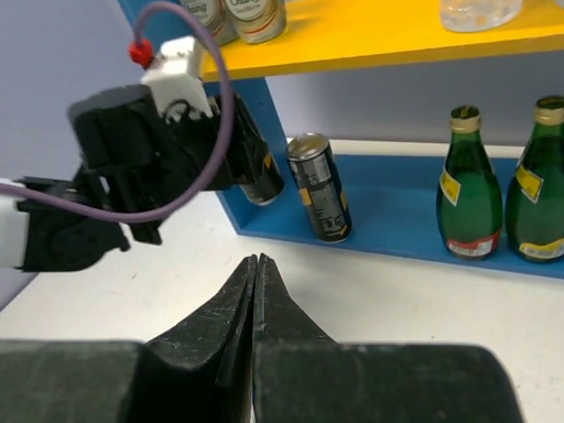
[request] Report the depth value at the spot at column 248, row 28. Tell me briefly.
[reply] Roughly 19.0 inches.
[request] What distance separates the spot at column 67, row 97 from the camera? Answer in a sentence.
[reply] I'd estimate 31.7 inches.
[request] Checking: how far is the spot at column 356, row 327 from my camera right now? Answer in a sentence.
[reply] That's 19.9 inches.
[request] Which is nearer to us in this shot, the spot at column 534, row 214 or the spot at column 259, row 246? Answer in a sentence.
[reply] The spot at column 534, row 214 is the nearer one.
